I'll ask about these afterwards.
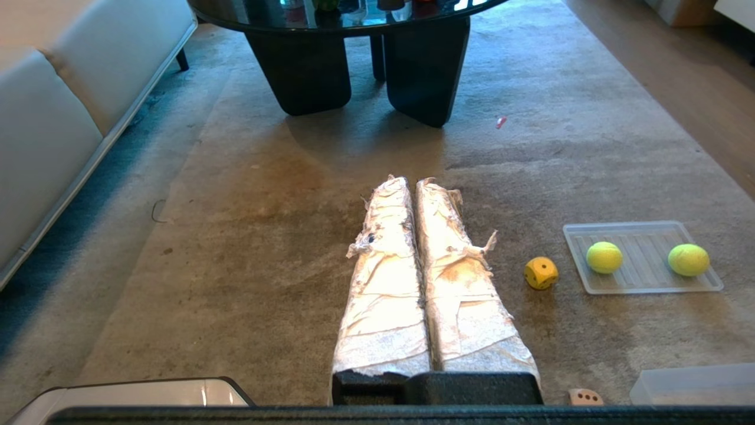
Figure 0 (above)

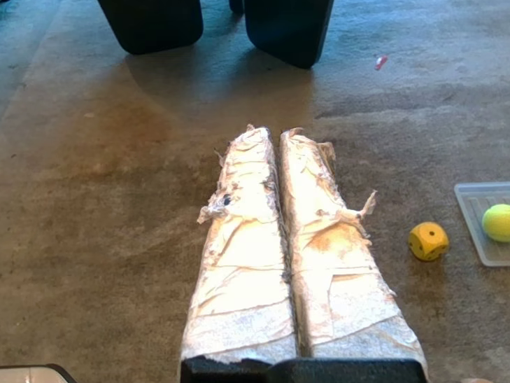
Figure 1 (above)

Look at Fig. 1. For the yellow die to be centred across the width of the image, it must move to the left.
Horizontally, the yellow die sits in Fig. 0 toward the right.
